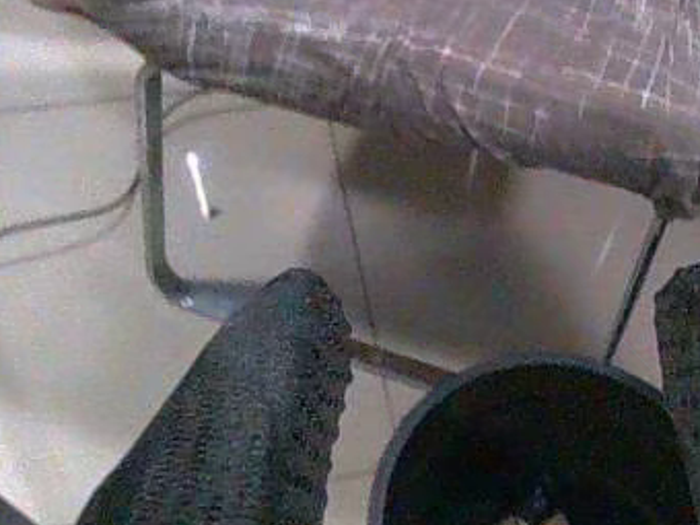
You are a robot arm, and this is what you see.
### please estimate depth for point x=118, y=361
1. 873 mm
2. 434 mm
1.

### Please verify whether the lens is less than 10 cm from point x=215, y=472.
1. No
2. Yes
2.

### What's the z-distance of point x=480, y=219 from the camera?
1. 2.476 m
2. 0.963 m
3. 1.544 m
2.

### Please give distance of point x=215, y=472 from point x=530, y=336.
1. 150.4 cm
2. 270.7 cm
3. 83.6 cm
3.

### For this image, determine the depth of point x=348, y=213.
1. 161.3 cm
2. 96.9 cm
2.

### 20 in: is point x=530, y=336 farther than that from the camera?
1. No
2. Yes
2.

